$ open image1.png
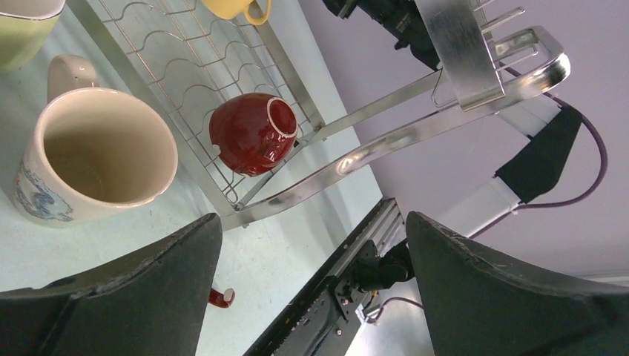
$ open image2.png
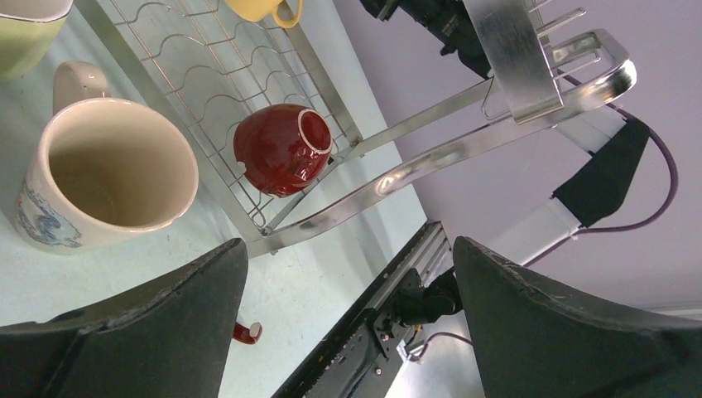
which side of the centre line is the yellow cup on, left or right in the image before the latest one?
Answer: left
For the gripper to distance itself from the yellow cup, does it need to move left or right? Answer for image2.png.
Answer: right
